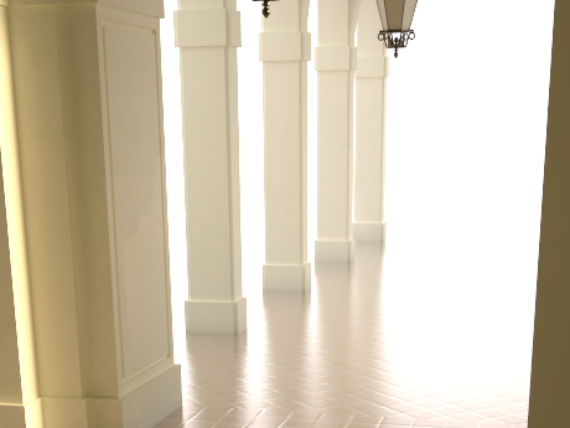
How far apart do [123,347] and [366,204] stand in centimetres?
1656

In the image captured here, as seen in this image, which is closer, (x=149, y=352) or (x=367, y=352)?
(x=149, y=352)

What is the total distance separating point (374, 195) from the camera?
83.8ft

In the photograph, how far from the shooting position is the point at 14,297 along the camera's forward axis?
9.04m

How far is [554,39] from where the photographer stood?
12.7 feet

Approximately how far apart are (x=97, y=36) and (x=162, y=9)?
56.4 inches

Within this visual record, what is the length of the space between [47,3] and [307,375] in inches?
195

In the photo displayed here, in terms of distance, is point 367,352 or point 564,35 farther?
point 367,352

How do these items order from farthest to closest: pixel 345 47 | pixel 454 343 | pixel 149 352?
pixel 345 47
pixel 454 343
pixel 149 352

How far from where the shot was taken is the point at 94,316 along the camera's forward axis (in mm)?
9305

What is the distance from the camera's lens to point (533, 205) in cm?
3606

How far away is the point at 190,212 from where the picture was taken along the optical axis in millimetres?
14518

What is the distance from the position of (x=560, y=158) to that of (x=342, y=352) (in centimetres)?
951

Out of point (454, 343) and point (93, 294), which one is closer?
point (93, 294)

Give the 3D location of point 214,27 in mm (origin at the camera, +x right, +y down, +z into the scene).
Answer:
(-858, -2189, 14205)

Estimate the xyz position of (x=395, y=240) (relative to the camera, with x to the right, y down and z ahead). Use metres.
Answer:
(2.59, 0.62, 26.04)

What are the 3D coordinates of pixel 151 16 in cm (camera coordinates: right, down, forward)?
(-117, -167, 1023)

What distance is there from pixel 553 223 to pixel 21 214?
20.2ft

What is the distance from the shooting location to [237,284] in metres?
14.6

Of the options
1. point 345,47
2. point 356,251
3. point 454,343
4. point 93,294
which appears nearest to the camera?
point 93,294

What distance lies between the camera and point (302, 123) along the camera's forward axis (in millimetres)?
18055

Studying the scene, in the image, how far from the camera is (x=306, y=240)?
1841 centimetres

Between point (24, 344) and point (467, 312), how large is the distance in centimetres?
845
